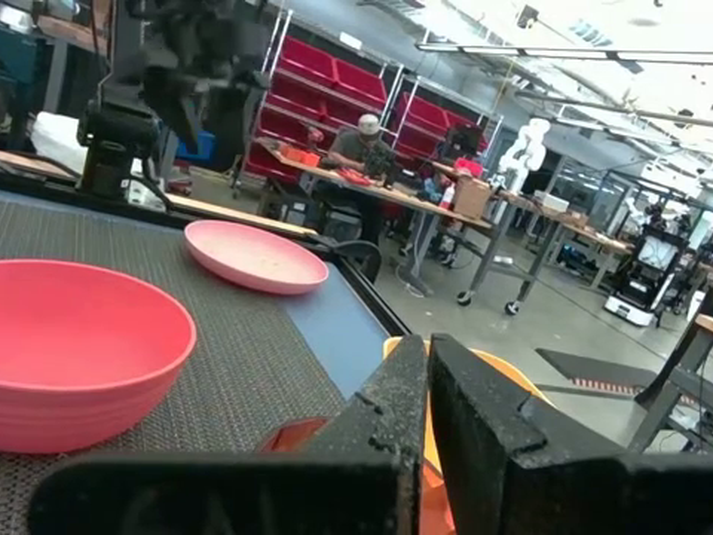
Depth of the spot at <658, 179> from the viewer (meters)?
Its depth is about 5.071 meters.
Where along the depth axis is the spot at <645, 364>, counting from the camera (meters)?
That's 3.790 meters.
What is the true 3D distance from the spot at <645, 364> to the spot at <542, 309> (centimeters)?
94.0 centimeters or so.
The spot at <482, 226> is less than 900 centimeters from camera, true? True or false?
true
